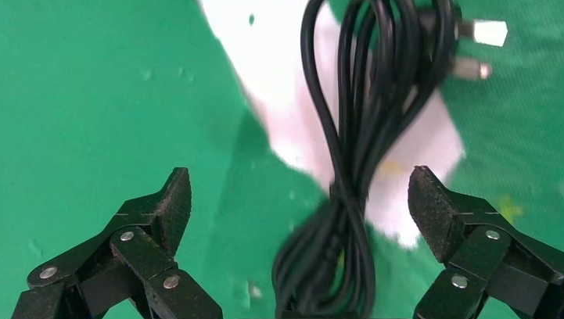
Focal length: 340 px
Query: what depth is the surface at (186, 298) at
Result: around 3.2 inches
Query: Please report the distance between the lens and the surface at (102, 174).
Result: around 9.4 inches
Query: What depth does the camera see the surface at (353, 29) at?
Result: around 6.3 inches
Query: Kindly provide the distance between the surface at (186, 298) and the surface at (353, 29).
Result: around 5.4 inches
